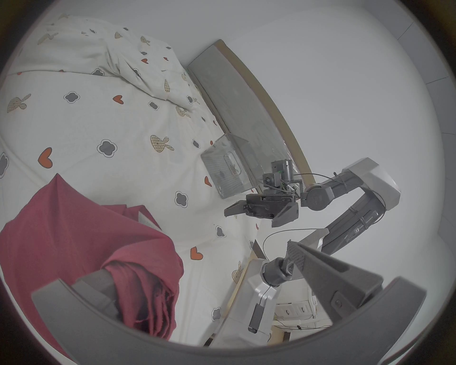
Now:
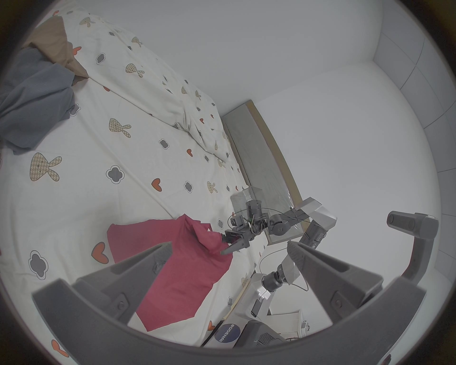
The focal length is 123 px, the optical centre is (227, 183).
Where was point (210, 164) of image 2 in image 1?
[160, 112]
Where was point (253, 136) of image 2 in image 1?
[229, 79]
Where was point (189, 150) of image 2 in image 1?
[117, 96]
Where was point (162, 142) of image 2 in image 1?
[69, 96]
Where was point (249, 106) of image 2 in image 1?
[220, 46]
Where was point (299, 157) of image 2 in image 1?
[292, 98]
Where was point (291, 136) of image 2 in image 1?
[277, 74]
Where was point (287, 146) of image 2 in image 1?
[275, 87]
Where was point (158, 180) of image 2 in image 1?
[49, 150]
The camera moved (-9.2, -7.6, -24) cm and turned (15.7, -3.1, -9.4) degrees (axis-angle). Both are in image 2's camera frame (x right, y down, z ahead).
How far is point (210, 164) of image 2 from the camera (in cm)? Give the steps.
Match in image 1: (160, 112)
Lens distortion: too large to triangulate
Depth ~ 70.7 cm
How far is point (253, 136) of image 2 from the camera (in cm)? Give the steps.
Match in image 1: (229, 79)
Lens distortion: too large to triangulate
Depth ~ 120.4 cm
